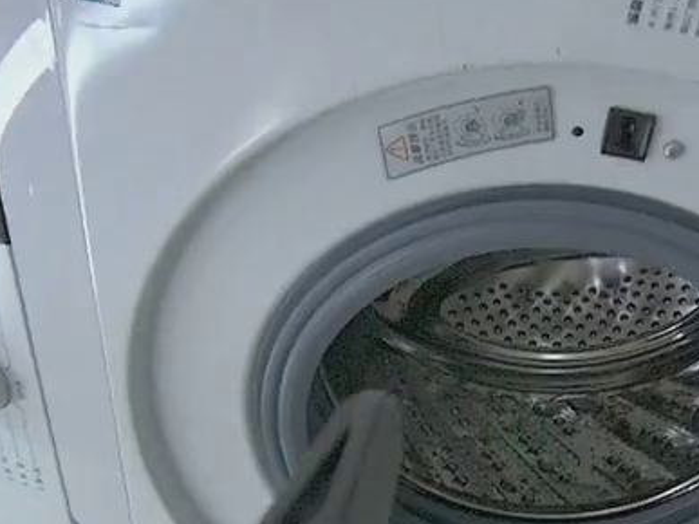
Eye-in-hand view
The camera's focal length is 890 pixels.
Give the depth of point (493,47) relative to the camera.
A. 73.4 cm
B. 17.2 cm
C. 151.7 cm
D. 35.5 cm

D

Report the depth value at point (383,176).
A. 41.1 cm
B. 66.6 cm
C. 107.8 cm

A

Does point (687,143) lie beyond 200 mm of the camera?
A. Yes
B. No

A

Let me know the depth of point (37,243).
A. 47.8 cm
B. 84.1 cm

A

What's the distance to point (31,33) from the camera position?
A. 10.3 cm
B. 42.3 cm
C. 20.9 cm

B

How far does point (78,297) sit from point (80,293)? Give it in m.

0.003 m

